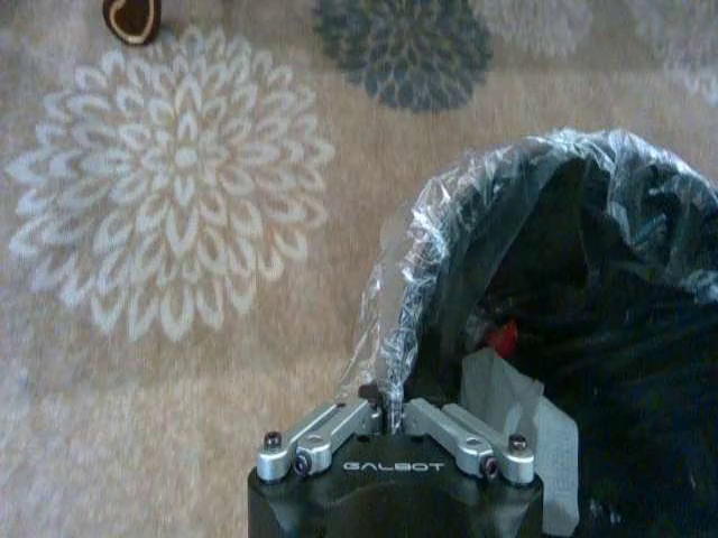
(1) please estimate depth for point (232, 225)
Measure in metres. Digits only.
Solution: 0.517
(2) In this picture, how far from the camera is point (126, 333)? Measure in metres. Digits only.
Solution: 0.444
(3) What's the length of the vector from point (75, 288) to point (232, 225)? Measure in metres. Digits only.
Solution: 0.198
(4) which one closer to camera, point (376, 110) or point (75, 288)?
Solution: point (75, 288)
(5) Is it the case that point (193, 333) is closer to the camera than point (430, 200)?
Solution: no
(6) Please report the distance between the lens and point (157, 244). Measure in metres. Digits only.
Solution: 0.490
